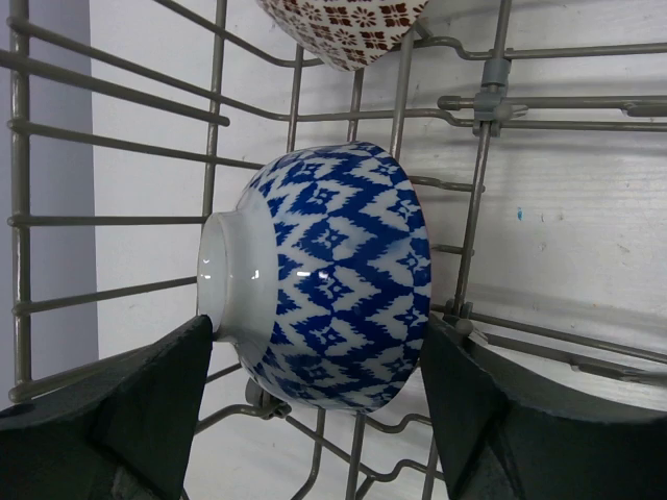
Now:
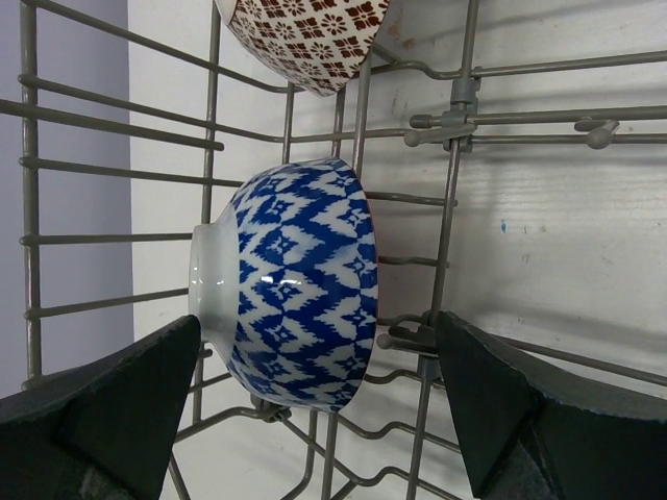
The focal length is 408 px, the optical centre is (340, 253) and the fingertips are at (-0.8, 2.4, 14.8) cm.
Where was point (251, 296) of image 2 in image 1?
[294, 294]
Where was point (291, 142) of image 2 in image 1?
[298, 120]
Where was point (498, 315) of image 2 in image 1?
[513, 302]
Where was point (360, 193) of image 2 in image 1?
[406, 182]
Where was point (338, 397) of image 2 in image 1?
[377, 399]
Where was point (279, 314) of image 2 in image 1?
[328, 314]
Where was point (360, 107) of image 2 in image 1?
[402, 83]
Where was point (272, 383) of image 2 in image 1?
[309, 388]
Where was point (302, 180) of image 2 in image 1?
[343, 167]
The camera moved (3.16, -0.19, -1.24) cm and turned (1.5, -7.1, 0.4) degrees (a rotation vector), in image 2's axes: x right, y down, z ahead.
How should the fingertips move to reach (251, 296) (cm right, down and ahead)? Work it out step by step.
Same point in image 1: (294, 294)
Lens distortion: small
Without the rotation = (294, 294) rotated by (-1.5, 7.1, -0.4) degrees = (345, 305)
Parallax in x = 345 − 251 = 94 px
Pixels from centre = 345 − 340 = 5 px
Depth = (focal length × move right − pixels from centre × move ahead) ÷ parallax = (408 × 3.16 − 5 × (-1.24)) ÷ 94 = (1289.28 − (-6.2)) ÷ 94 = 1295.48 ÷ 94 = 13.8 cm
Right of the camera = (x − centre x) × depth ÷ focal length = (251 − 340) × 13.8 ÷ 408 = -3.0 cm
Down from the camera = (y − centre y) × depth ÷ focal length = (296 − 253) × 13.8 ÷ 408 = 1.5 cm
From the fingertips = (right, down, depth) − fingertips = (-3.0, 1.5, 13.8) − (-0.8, 2.4, 14.8) = (-2.2, -0.9, -1.0) cm
Between the fingers? maybe
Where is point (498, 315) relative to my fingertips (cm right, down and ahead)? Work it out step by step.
Same point in image 1: (513, 302)
Lens distortion: small
Without the rotation = (513, 302) rotated by (-1.5, 7.1, -0.4) degrees = (577, 315)
Parallax in x = 577 − 498 = 79 px
Pixels from centre = 577 − 340 = 237 px
Depth = (focal length × move right − pixels from centre × move ahead) ÷ parallax = (408 × 3.16 − 237 × (-1.24)) ÷ 79 = (1289.28 − (-293.88)) ÷ 79 = 1583.16 ÷ 79 = 20.0 cm
Right of the camera = (x − centre x) × depth ÷ focal length = (498 − 340) × 20.0 ÷ 408 = 7.7 cm
Down from the camera = (y − centre y) × depth ÷ focal length = (315 − 253) × 20.0 ÷ 408 = 3.0 cm
From the fingertips = (right, down, depth) − fingertips = (7.7, 3.0, 20.0) − (-0.8, 2.4, 14.8) = (8.5, 0.6, 5.2) cm
Between the fingers? no
